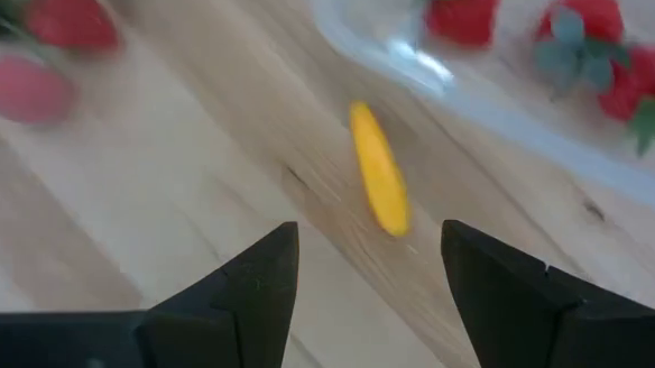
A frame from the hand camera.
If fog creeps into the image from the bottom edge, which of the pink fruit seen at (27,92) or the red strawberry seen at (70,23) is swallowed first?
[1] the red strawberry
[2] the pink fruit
[2]
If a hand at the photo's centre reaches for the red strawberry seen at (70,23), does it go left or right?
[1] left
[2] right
[1]
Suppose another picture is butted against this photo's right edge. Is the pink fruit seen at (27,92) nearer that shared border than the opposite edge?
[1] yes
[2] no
[2]
